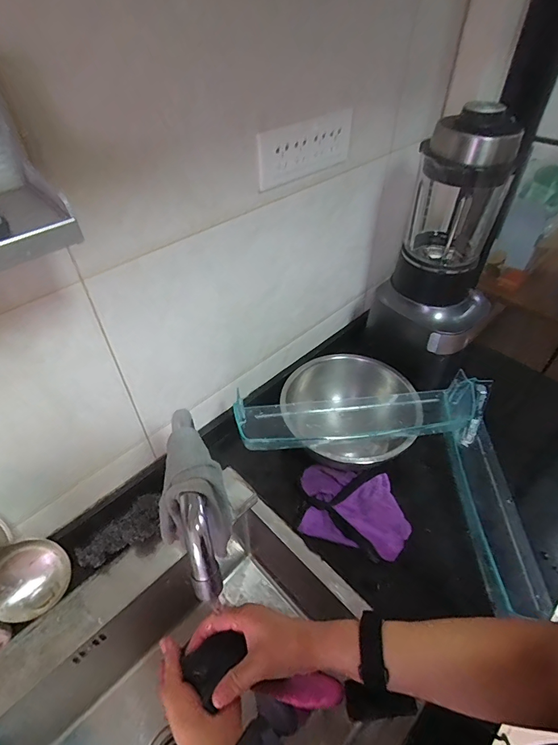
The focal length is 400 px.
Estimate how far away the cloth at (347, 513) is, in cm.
66.5
